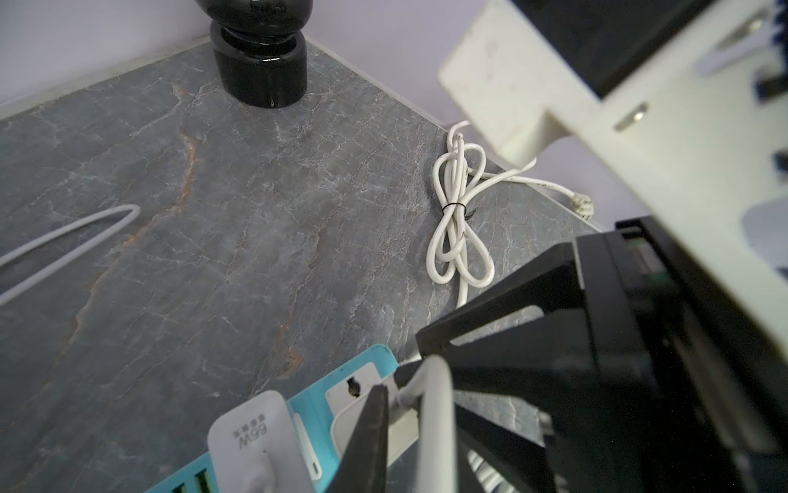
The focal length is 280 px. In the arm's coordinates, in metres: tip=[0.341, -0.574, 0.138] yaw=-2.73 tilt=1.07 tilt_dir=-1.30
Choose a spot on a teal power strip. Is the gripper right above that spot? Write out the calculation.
Teal power strip: at (195, 476)
Where the gripper would land: (354, 419)
Error right in the image ≈ -0.082 m
Error up in the image ≈ -0.025 m
Image right, in the arm's axes = (cos(yaw), sin(yaw)) = (cos(-2.73), sin(-2.73)) = (-0.916, -0.400)
Image up, in the arm's axes = (-sin(yaw), cos(yaw)) = (0.400, -0.916)
Move = error right * image right + error up * image up = -0.082 * (-0.916, -0.400) + (-0.025) * (0.400, -0.916) = (0.065, 0.056) m
New position = tip + move = (0.341, -0.574) + (0.065, 0.056) = (0.406, -0.518) m
Distance to move = sqrt(0.065^2 + 0.056^2) = 0.086 m
Lined up (within 0.02 m)? 0.086 >= 0.02, so no
